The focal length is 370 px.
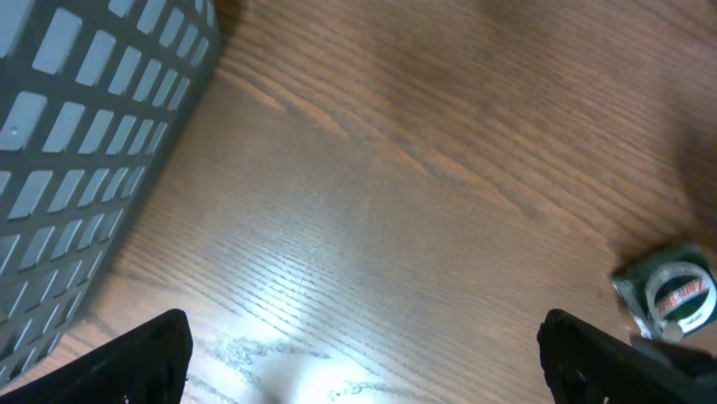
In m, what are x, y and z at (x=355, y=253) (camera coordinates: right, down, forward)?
(-0.005, 0.043, 0.318)

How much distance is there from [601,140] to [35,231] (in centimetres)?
40.2

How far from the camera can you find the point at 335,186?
12.41 inches

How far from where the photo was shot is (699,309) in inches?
11.40

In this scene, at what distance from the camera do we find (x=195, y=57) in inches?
10.21

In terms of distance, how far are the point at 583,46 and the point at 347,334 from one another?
12.56 inches

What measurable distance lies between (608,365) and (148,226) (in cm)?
34.6

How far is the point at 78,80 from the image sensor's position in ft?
0.542

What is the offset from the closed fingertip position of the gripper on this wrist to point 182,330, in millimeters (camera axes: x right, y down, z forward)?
(-46, 0, 1)

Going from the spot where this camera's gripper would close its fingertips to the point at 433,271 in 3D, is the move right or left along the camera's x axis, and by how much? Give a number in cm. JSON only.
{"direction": "right", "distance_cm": 6.4}

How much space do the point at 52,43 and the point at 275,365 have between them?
28.0cm

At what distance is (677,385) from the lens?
6.0 centimetres

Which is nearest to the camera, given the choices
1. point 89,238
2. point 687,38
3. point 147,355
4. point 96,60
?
point 147,355

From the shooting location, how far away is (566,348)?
8.1 centimetres

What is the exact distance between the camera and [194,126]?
0.315m

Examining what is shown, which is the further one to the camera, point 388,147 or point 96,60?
point 388,147

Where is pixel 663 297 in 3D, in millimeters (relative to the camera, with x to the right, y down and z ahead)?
(243, 76, 289)

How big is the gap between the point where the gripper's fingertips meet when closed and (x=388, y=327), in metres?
0.239

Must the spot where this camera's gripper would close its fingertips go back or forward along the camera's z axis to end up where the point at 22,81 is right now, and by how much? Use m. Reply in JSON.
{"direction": "forward", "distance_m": 0.044}

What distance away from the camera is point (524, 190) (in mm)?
312

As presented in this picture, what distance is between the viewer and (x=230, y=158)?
31.6cm

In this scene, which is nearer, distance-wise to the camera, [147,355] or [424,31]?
[147,355]

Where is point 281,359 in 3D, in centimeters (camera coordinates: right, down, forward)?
(-7.1, 14.0, 32.4)

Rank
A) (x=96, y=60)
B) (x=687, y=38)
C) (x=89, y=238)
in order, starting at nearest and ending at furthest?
(x=96, y=60), (x=89, y=238), (x=687, y=38)

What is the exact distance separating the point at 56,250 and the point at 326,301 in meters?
0.194

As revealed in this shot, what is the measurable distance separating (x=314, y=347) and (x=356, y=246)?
0.323ft

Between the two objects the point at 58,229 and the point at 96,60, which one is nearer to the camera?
the point at 96,60
